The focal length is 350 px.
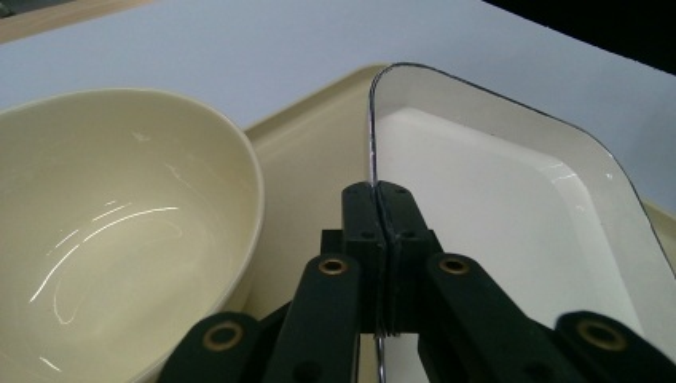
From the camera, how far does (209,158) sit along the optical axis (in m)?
0.149

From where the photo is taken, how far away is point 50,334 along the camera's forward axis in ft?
0.471

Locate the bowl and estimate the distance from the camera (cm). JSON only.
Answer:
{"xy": [120, 232], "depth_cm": 17.4}

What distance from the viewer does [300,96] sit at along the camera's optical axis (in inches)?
10.03

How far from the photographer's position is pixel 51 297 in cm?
15.2

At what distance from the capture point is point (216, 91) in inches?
9.90

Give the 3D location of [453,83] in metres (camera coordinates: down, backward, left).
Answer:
(-0.064, -0.206, -0.069)

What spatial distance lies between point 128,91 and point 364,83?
0.542ft

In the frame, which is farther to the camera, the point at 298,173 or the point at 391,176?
the point at 298,173

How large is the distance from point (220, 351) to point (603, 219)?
0.230 m

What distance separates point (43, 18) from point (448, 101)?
39.3 cm

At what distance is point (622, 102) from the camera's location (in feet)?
0.890

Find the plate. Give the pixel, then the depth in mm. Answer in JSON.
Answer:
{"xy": [493, 198], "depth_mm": 197}

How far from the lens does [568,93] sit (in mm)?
276

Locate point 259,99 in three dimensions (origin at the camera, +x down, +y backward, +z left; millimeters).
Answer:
(-66, -249, 57)

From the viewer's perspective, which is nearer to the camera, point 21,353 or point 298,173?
point 21,353

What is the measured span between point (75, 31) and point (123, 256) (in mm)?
236

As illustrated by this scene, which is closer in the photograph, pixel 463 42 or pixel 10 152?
pixel 10 152

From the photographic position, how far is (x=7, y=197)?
13.5 centimetres
